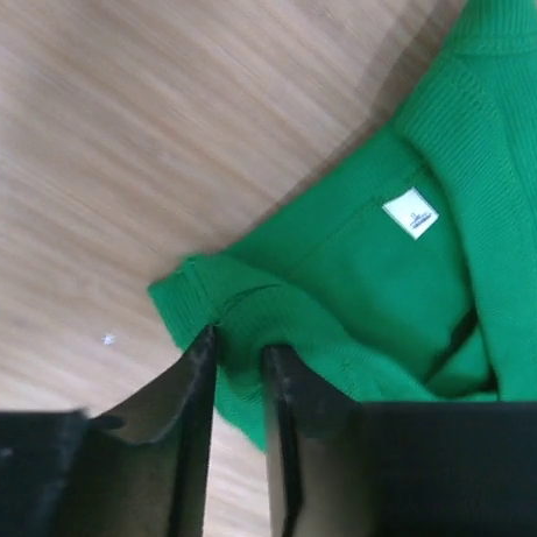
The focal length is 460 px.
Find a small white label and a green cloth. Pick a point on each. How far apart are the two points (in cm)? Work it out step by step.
Small white label: at (409, 209), depth ≈ 16.1 cm
Green cloth: at (497, 305), depth ≈ 17.6 cm
Gap across the image ≈ 5.3 cm
Depth gap = 17.6 - 16.1 = 1.5 cm
Distance = √(gap across the image² + depth gap²) = √(5.3² + 1.5²) = 5.5 cm
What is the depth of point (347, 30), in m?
0.14
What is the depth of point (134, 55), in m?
0.13
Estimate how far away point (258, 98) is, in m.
0.14
